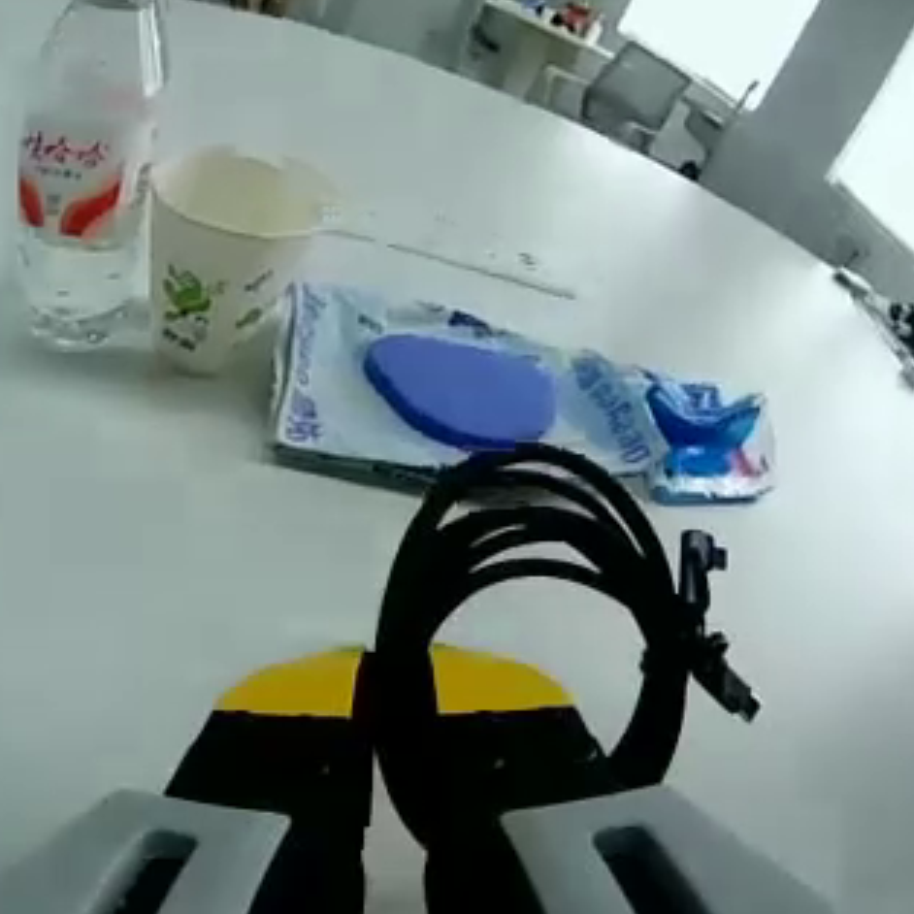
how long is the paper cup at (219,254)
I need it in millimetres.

I make the paper cup at (219,254) about 102 millimetres.

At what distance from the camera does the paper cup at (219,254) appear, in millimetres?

I'd estimate 224 millimetres.

